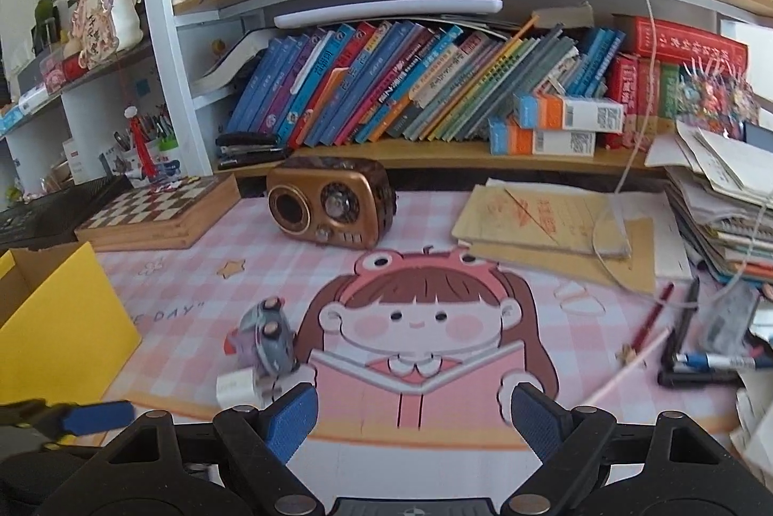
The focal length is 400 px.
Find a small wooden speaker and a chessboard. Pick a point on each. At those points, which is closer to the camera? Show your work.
Small wooden speaker: at (330, 200), depth ≈ 38.2 cm
Chessboard: at (164, 215), depth ≈ 45.7 cm
Depths: 38.2 < 45.7
Closer: small wooden speaker
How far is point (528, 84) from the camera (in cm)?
48.4
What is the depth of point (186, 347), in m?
0.323
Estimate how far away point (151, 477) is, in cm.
5.5
